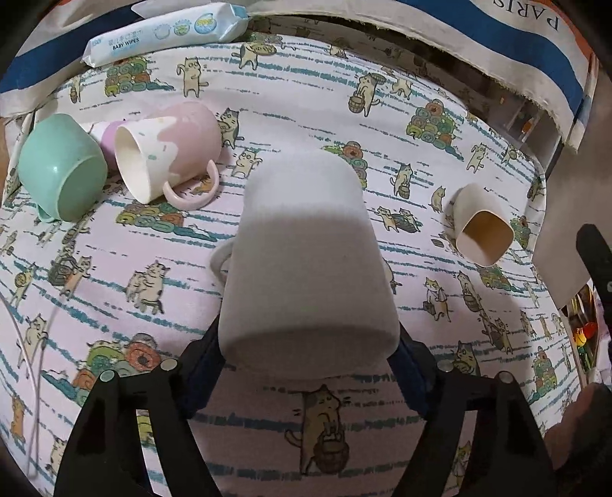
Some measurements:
* **distance from camera to pixel (195,274) (inches):** 6.0
* **depth reading for pixel (209,417) (inches):** 3.7
* **distance between the cat-print cloth at (382,439) and pixel (311,172) (inches):** 6.1
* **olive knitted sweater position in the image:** not found
* **pixel of the pink-and-cream mug:** (168,147)
